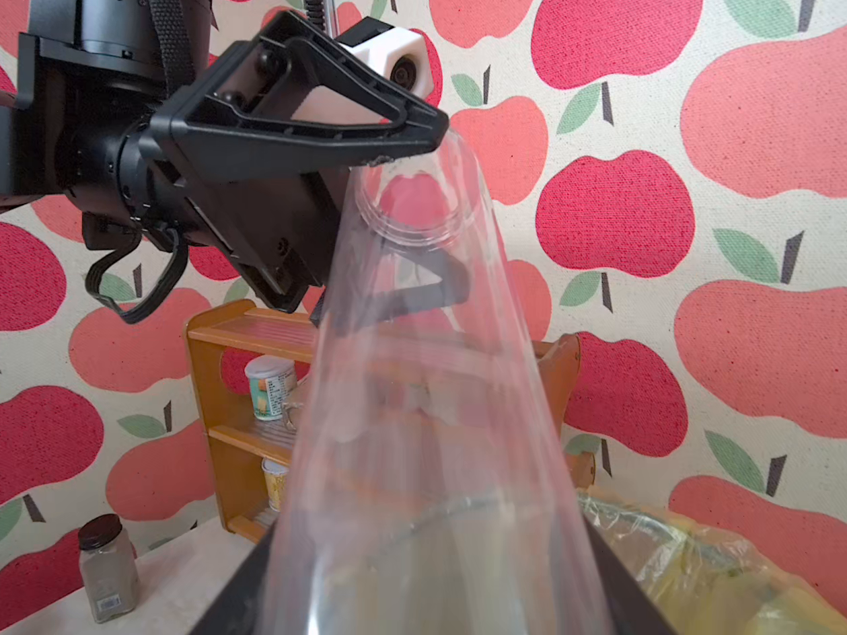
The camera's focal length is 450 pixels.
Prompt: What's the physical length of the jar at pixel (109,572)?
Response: roughly 11 cm

